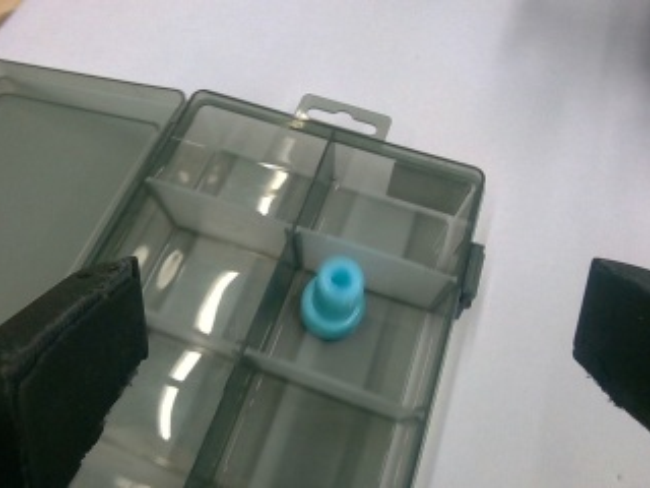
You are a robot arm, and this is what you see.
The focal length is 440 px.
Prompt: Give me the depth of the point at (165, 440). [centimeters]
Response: 17.6cm, roughly.

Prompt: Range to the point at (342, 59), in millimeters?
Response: It's about 260mm away.

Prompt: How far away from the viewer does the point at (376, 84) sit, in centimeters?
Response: Roughly 25.3cm.

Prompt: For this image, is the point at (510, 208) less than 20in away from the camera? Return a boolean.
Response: True

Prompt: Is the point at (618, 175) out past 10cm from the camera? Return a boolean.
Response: True

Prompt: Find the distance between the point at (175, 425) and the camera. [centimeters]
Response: The point at (175, 425) sits about 17.8cm away.

